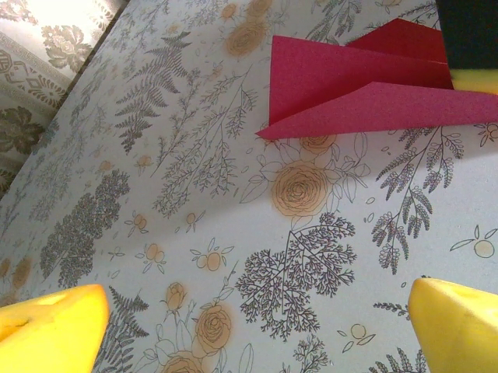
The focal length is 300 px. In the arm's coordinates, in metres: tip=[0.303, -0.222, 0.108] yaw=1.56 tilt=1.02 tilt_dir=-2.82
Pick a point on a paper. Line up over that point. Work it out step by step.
Paper: at (320, 95)
Spot straight below the gripper: (335, 317)
Offset right in the image ≈ 0.018 m (measured parallel to the ground, though from here the point appears left of the landing spot)
Offset up in the image ≈ 0.120 m
Image right, in the arm's axes = (cos(yaw), sin(yaw)) = (cos(1.56), sin(1.56)) = (0.011, 1.000)
Image up, in the arm's axes = (-sin(yaw), cos(yaw)) = (-1.000, 0.011)
Move = offset right × image right + offset up × image up = 0.018 × (0.011, 1.000) + 0.120 × (-1.000, 0.011) = (-0.120, 0.019) m
New position = tip + move = (0.303, -0.222) + (-0.120, 0.019) = (0.183, -0.203) m
Distance to move = √((-0.120)² + 0.019²) = 0.121 m
Lined up to begin with (within 0.02 m)? 0.121 ≥ 0.02, so no
